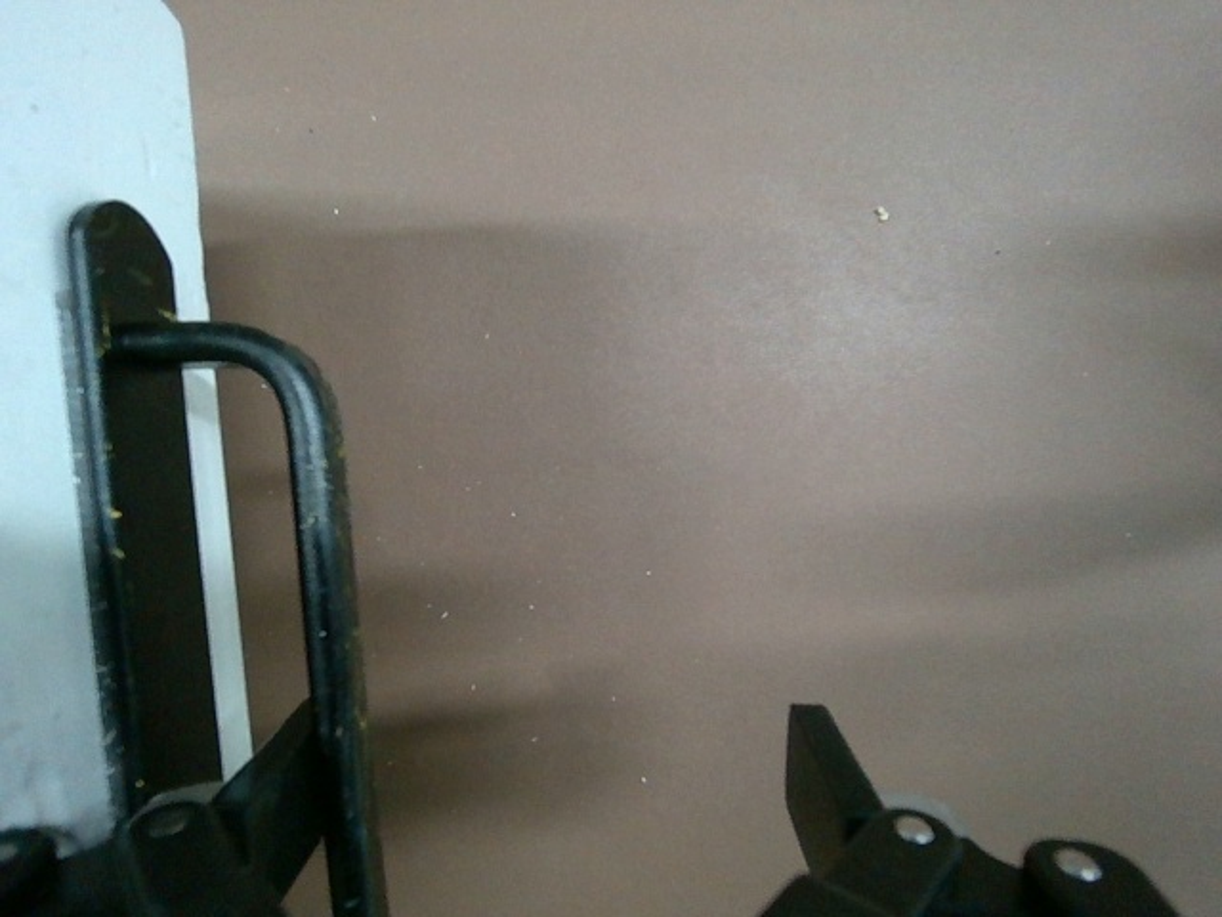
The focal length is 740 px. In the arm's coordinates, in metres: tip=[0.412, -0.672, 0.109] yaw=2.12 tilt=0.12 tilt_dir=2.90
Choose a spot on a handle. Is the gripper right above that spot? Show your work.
Handle: pixel (321, 575)
Where the gripper would land: (563, 630)
Error right in the image ≈ -0.042 m
Error up in the image ≈ 0.044 m
Image right, in the arm's axes = (cos(yaw), sin(yaw)) = (cos(2.12), sin(2.12)) = (-0.522, 0.853)
Image up, in the arm's axes = (-sin(yaw), cos(yaw)) = (-0.853, -0.522)
Move = error right × image right + error up × image up = -0.042 × (-0.522, 0.853) + 0.044 × (-0.853, -0.522) = (-0.016, -0.059) m
Goal = tip + move = (0.412, -0.672) + (-0.016, -0.059) = (0.396, -0.731) m
Distance to move = √((-0.016)² + (-0.059)²) = 0.061 m
Lined up (within 0.02 m)? 0.061 ≥ 0.02, so no
